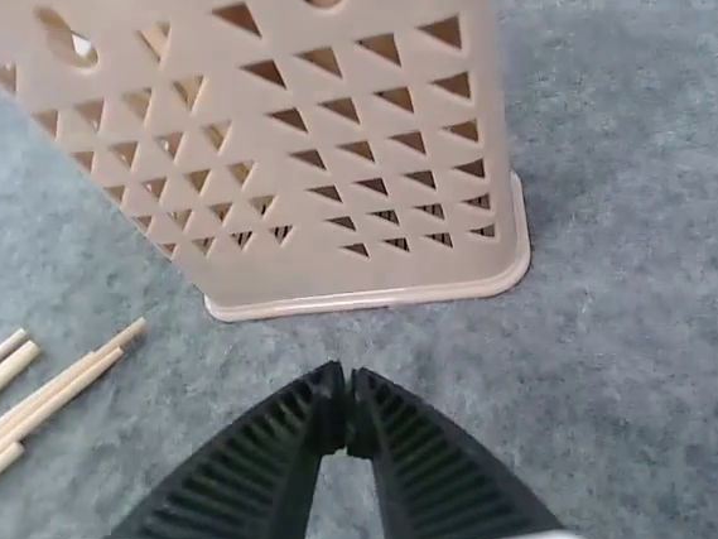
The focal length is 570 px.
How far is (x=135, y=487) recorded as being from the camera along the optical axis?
0.704ft

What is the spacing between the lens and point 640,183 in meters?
0.229

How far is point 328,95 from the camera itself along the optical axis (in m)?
0.155

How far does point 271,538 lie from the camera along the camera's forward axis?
0.269 ft

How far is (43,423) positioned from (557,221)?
0.758ft

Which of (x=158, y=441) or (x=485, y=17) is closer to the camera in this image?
(x=485, y=17)

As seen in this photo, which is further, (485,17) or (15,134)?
(15,134)

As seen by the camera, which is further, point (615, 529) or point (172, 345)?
point (172, 345)

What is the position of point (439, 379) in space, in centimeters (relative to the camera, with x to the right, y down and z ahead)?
(2.9, 3.9, 20.3)

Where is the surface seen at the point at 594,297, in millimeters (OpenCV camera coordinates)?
(86, 10, 204)

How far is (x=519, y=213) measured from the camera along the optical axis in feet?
0.763

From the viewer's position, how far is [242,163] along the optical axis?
0.178 m

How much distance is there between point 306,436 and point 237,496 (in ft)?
0.063

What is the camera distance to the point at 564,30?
30.6 cm

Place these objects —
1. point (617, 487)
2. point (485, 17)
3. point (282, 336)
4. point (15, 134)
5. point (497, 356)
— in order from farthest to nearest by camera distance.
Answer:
point (15, 134)
point (282, 336)
point (497, 356)
point (617, 487)
point (485, 17)

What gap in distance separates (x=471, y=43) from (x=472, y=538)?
0.113 m

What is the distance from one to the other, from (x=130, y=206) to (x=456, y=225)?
11.1cm

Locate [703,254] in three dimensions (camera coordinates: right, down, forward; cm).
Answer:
(12.4, -0.5, 20.1)

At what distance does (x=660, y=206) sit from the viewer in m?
0.219

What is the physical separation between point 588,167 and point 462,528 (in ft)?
0.651

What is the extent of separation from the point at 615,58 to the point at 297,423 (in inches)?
10.17

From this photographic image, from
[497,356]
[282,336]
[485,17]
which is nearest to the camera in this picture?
[485,17]

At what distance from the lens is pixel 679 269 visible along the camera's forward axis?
20.0 centimetres
